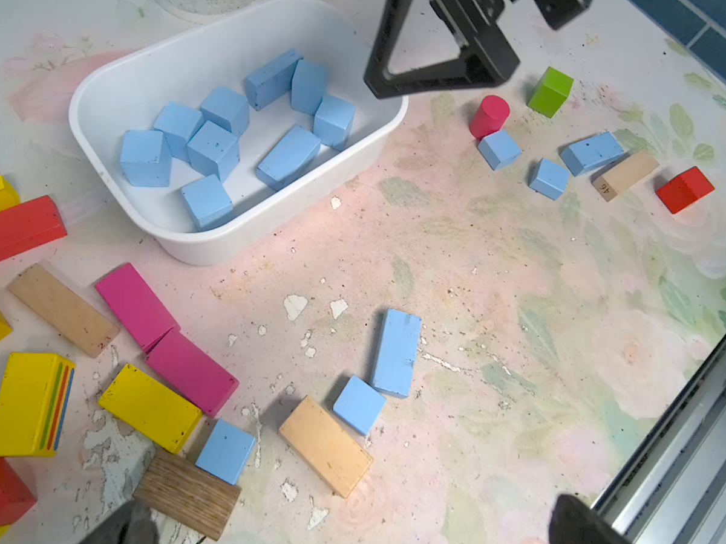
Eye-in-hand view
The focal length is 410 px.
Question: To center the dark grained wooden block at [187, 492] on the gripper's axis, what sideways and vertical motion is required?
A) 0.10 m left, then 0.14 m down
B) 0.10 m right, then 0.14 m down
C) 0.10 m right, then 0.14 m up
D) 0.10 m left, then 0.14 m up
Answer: A

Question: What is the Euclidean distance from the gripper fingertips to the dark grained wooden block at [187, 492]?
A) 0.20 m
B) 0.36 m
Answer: A

